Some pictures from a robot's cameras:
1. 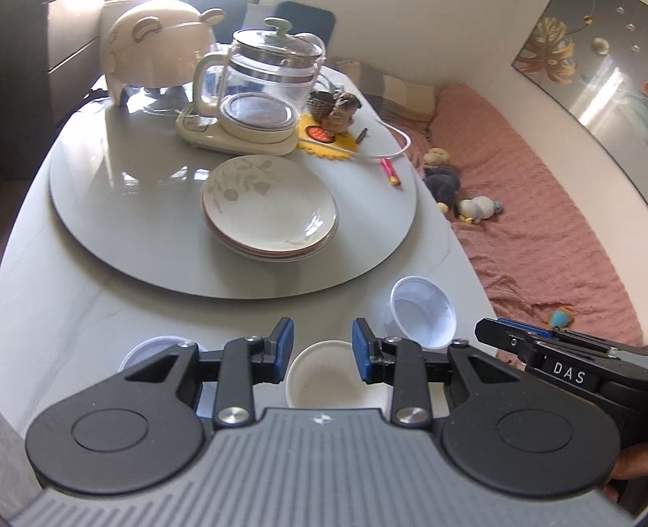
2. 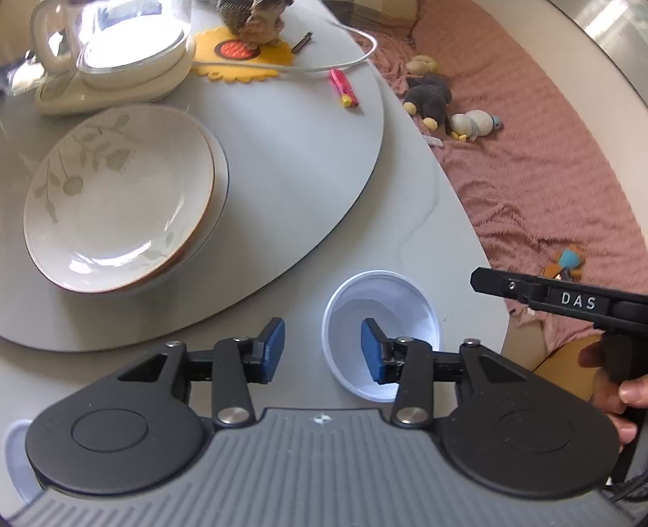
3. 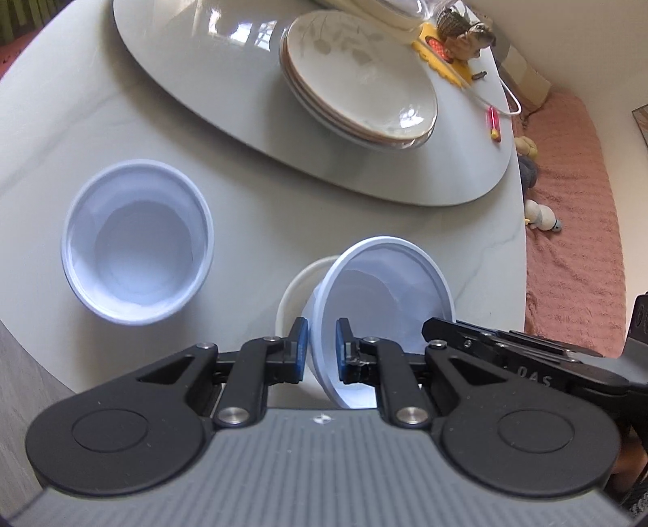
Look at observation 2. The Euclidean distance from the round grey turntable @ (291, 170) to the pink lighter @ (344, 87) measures 182 millimetres.
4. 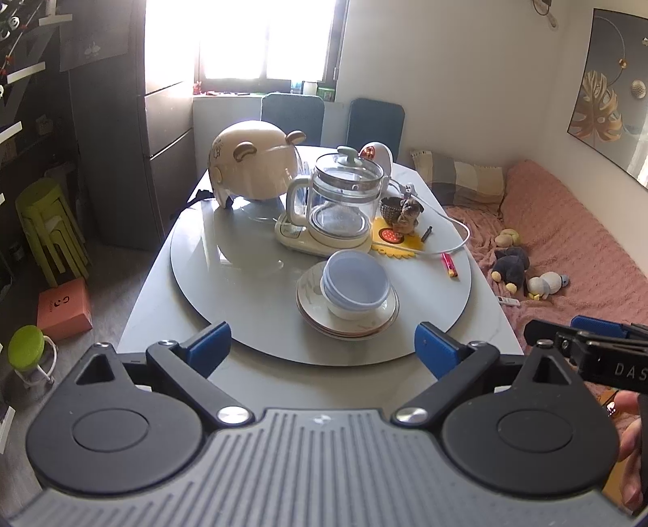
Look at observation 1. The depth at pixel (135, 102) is 528 millimetres.
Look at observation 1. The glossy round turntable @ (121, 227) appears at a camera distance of 359 millimetres.
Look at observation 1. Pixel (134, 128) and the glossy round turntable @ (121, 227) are 259 millimetres apart.
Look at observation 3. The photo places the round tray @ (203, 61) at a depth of 248 millimetres.
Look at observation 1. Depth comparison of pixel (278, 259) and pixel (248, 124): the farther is pixel (248, 124).
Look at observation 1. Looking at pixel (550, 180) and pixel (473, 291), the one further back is pixel (550, 180).
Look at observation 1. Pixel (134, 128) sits 480 millimetres from the camera.
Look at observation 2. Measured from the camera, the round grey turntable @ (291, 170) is 323 millimetres away.
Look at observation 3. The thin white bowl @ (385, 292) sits 209 millimetres from the camera.
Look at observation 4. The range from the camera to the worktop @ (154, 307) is 569 millimetres.
